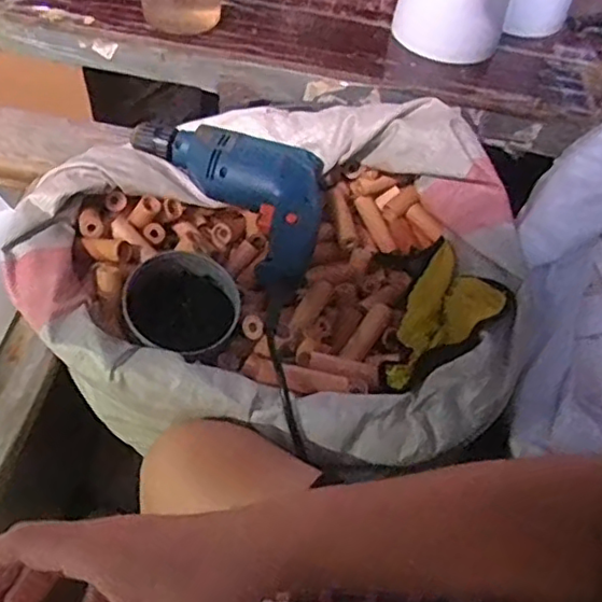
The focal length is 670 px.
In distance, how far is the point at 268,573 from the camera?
1.053ft

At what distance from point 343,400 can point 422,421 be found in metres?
0.069

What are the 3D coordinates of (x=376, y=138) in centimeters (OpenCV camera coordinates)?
(8.4, -18.2, 74.1)

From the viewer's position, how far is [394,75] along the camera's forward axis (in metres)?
0.780

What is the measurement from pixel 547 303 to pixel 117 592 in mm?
521

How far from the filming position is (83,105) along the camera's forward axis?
1.146 m

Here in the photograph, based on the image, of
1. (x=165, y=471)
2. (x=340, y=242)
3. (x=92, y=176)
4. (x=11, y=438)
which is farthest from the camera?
(x=340, y=242)

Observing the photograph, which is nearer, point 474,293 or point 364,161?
point 474,293

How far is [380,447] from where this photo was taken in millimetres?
564

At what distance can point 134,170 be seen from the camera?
682mm

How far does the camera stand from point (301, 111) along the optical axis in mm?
802

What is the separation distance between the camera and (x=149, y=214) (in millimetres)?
679

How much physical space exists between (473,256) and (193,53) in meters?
0.404

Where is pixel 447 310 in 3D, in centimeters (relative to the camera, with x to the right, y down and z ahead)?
(13.7, 0.9, 63.2)

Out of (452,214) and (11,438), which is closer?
(11,438)

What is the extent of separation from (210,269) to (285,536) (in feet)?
1.183

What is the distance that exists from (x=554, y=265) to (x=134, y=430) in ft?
1.444

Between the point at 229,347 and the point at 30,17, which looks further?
the point at 30,17

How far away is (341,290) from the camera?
68.8 centimetres

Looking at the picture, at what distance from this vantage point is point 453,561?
1.169 feet

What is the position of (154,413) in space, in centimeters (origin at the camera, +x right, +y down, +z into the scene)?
(-12.6, 9.6, 57.1)

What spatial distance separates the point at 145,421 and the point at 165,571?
0.987 feet

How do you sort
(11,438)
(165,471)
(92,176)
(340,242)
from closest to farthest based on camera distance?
(165,471) → (11,438) → (92,176) → (340,242)
